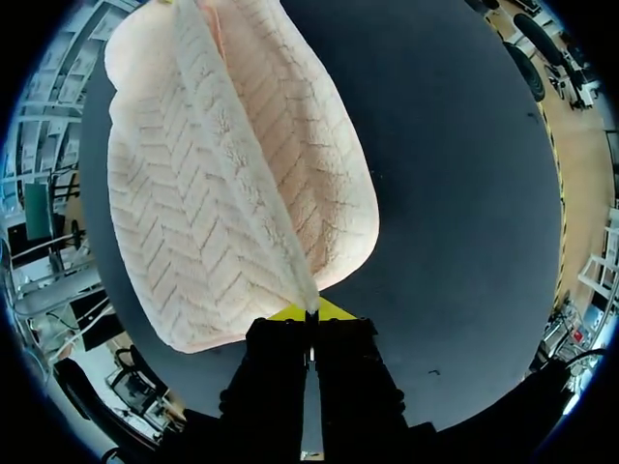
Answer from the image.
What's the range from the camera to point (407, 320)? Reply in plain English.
The camera is 13.4 centimeters from point (407, 320).
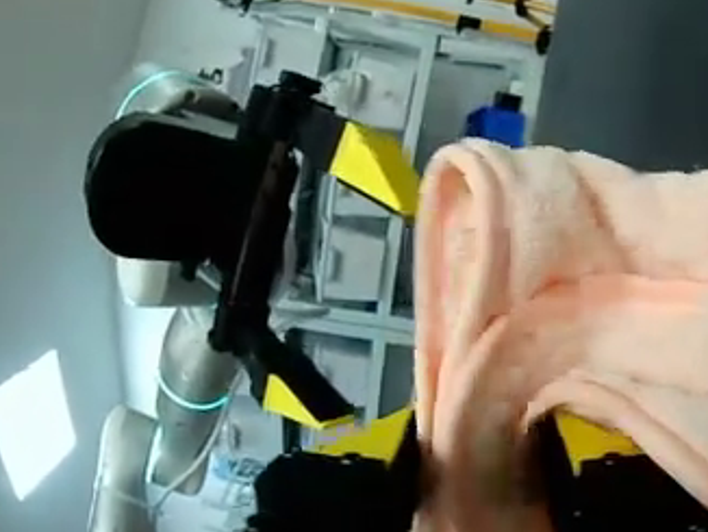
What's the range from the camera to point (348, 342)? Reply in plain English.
The camera is 187.0 centimeters from point (348, 342).
